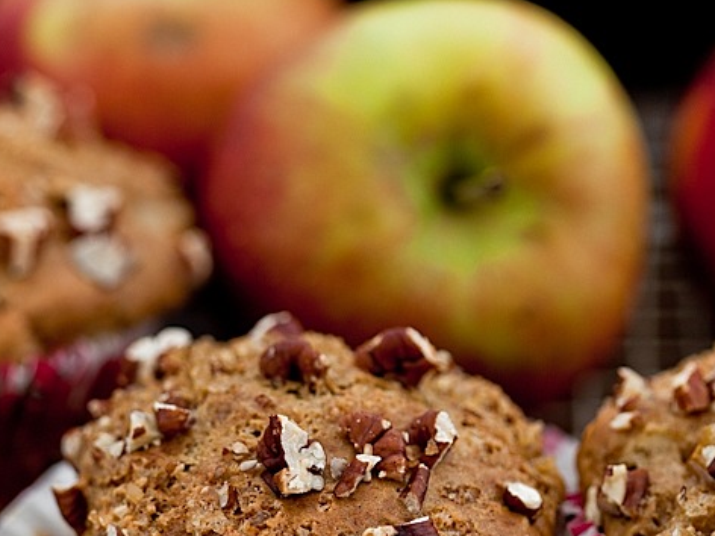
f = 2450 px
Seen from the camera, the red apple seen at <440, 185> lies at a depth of 44 centimetres.
